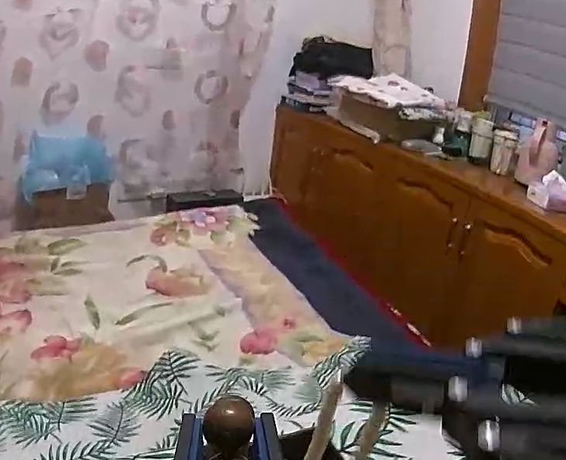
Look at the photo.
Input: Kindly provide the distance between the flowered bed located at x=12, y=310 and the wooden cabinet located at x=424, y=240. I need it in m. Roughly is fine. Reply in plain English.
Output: The distance from the flowered bed located at x=12, y=310 to the wooden cabinet located at x=424, y=240 is 1.3m.
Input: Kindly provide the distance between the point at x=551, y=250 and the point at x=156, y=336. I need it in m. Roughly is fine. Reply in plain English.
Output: The distance from the point at x=551, y=250 to the point at x=156, y=336 is 1.1m.
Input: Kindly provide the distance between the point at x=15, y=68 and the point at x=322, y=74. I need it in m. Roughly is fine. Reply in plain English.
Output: The distance from the point at x=15, y=68 to the point at x=322, y=74 is 1.3m.
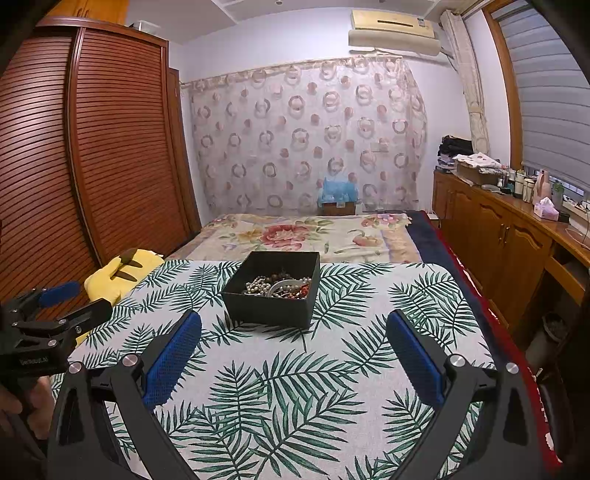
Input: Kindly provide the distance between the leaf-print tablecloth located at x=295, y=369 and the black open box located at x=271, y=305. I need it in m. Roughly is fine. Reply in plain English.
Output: The distance from the leaf-print tablecloth located at x=295, y=369 to the black open box located at x=271, y=305 is 0.1m.
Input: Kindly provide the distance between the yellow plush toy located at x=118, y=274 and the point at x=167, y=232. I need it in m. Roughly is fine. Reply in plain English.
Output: The distance from the yellow plush toy located at x=118, y=274 to the point at x=167, y=232 is 0.6m.
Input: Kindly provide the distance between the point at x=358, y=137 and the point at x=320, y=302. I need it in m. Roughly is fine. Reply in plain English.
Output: The distance from the point at x=358, y=137 to the point at x=320, y=302 is 2.0m.
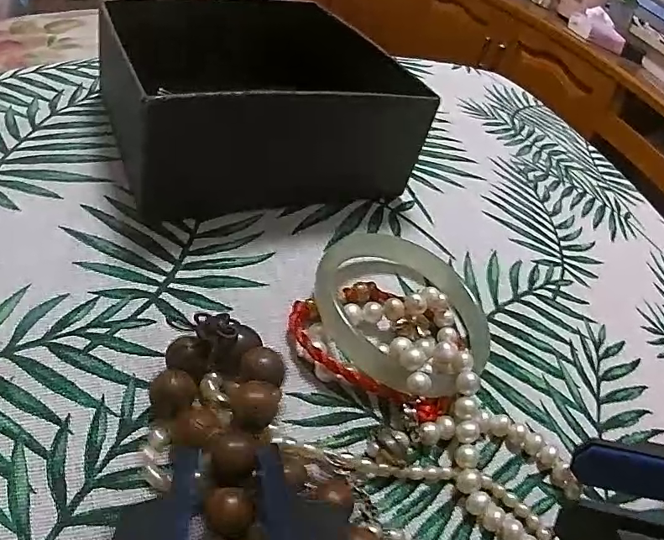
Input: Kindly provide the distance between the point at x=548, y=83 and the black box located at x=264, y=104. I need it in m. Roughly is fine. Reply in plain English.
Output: The distance from the point at x=548, y=83 to the black box located at x=264, y=104 is 1.3m.
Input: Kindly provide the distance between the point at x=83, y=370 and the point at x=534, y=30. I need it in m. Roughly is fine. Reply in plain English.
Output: The distance from the point at x=83, y=370 to the point at x=534, y=30 is 1.5m.
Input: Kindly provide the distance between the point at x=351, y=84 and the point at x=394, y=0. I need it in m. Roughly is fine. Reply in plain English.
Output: The distance from the point at x=351, y=84 to the point at x=394, y=0 is 1.6m.
